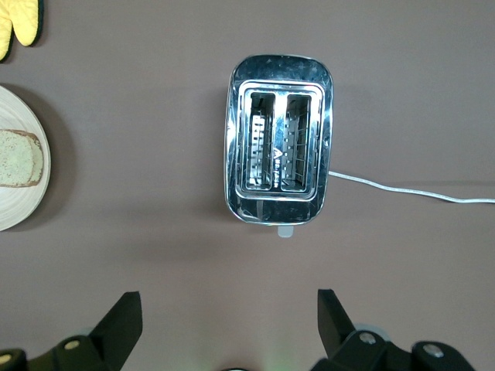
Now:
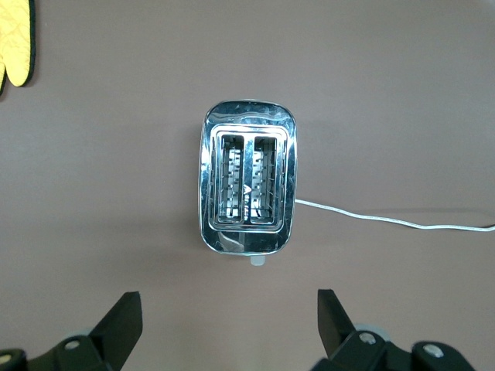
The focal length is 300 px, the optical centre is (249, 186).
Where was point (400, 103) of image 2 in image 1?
[440, 64]
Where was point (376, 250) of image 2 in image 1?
[407, 224]
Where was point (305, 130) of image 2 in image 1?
[334, 94]
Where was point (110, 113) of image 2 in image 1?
[126, 75]
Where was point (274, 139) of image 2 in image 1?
[308, 99]
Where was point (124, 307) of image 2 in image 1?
on the gripper
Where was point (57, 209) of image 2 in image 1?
[72, 178]
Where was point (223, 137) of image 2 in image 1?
[252, 95]
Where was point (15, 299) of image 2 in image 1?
[33, 270]
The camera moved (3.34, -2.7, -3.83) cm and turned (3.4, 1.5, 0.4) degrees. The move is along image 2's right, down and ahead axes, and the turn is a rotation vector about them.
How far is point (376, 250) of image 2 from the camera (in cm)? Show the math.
Same point in image 1: (407, 224)
Lens distortion: small
Without the rotation = (407, 224) rotated by (-3.4, -1.5, -0.4) degrees = (399, 241)
Disparity in x = 399 - 376 = 23 px
Pixels from centre = 399 - 249 = 150 px
Depth = (focal length × move right - pixels from centre × move ahead) / disparity = (300 × 3.34 - 150 × (-3.83)) / 23 = (1002 - (-574.5)) / 23 = 1576.5 / 23 = 68.5 cm
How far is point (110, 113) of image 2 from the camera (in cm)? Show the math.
Same point in image 1: (126, 75)
Lens distortion: small
Without the rotation = (126, 75) rotated by (-3.4, -1.5, -0.4) degrees = (119, 95)
Disparity in y = 95 - 113 = -18 px
Pixels from centre = 95 - 186 = -91 px
Depth = (focal length × move down - pixels from centre × move ahead) / disparity = (300 × (-2.7) - (-91) × (-3.83)) / (-18) = (-810 - 348.53) / (-18) = -1158.53 / (-18) = 64.4 cm
